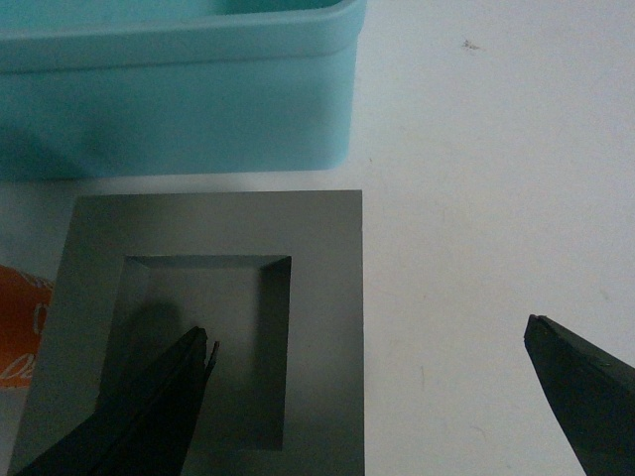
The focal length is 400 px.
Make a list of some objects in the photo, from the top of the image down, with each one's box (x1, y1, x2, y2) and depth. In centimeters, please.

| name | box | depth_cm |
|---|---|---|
| gray square tray | [11, 191, 364, 476] | 12.4 |
| orange can | [0, 266, 53, 388] | 14.1 |

